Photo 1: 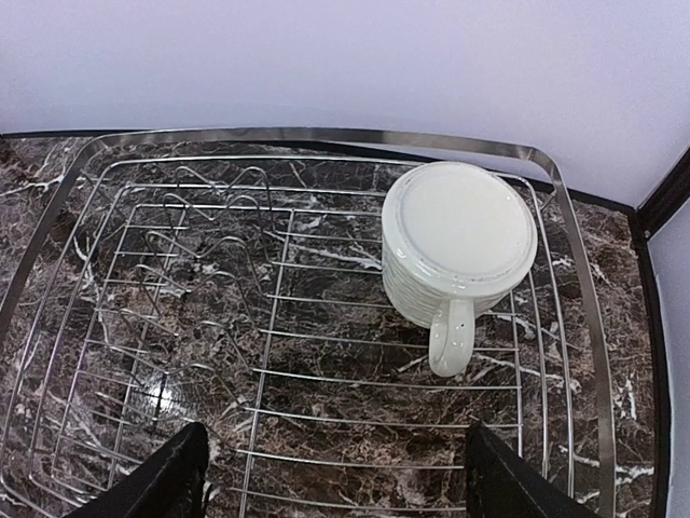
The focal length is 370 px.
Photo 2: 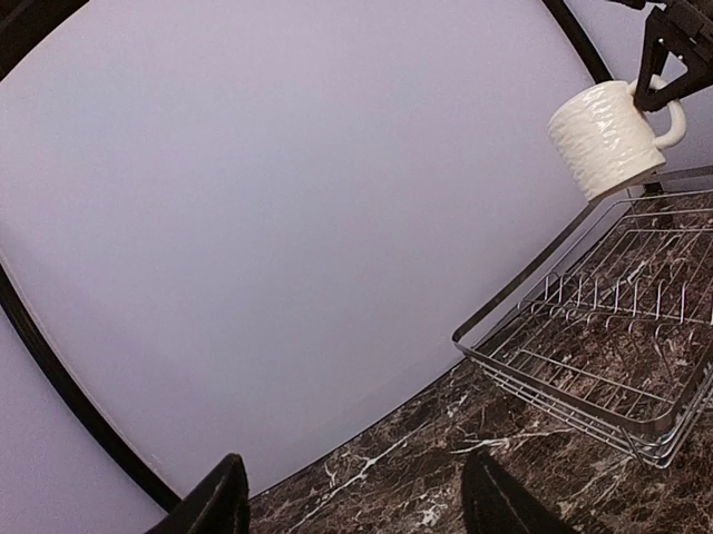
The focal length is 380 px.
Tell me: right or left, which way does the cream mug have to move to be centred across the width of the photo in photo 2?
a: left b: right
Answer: a
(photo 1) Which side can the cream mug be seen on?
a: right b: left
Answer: a
